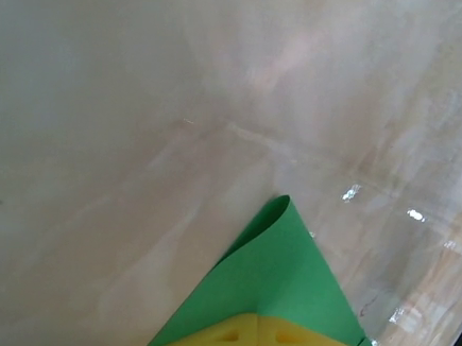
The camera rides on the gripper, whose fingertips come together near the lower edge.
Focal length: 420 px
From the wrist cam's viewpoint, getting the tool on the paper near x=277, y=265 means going up.
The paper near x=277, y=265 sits 3 in from the camera.
